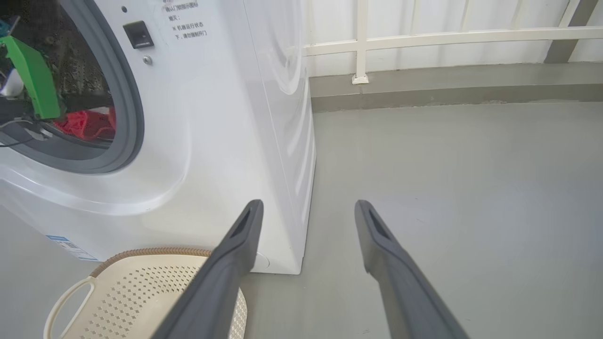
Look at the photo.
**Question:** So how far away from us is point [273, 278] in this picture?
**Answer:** around 459 mm

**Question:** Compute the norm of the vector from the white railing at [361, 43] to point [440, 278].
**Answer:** around 749 mm

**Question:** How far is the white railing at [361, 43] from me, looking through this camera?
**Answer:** around 802 mm

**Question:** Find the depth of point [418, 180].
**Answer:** around 599 mm

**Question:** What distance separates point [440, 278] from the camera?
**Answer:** around 412 mm

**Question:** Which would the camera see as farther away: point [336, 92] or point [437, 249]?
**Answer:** point [336, 92]

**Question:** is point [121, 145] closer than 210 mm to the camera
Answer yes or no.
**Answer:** no

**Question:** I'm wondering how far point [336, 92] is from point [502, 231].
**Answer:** around 652 mm

